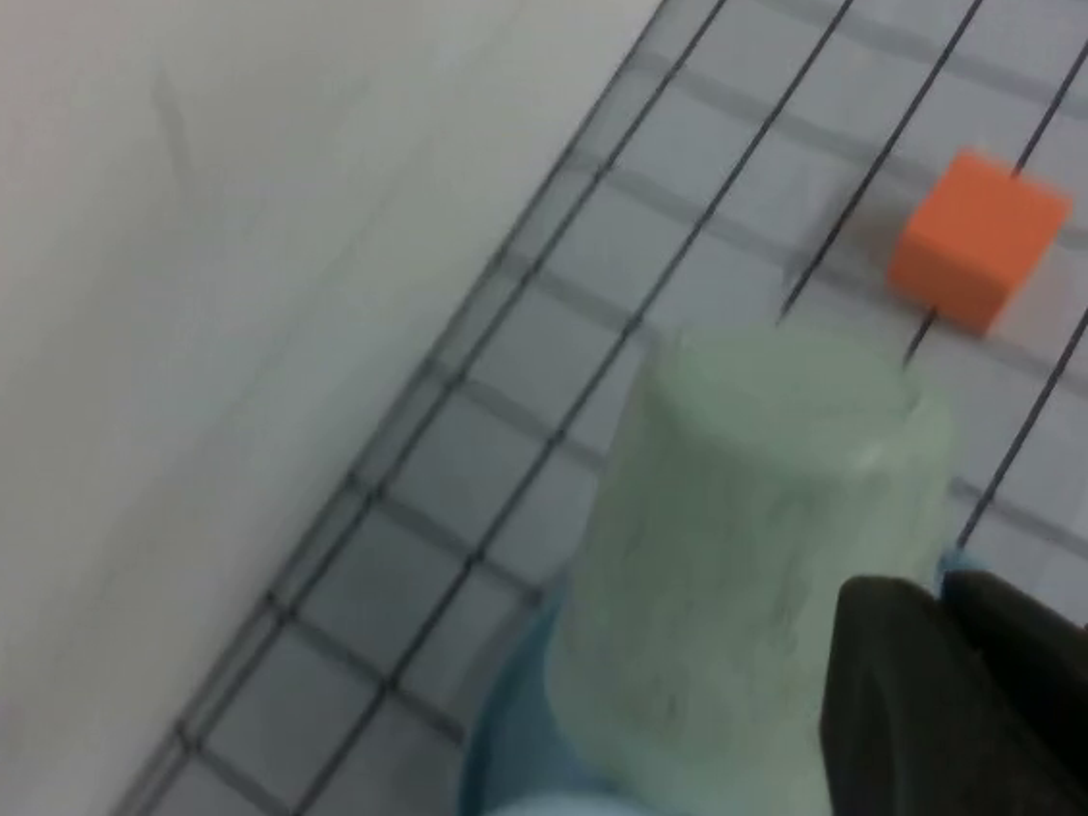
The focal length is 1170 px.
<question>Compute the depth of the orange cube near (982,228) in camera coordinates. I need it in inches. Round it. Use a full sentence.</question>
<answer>The orange cube near (982,228) is at a depth of 14 in.</answer>
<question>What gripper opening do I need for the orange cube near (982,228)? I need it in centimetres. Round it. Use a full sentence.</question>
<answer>The breadth of the orange cube near (982,228) is about 4 cm.</answer>
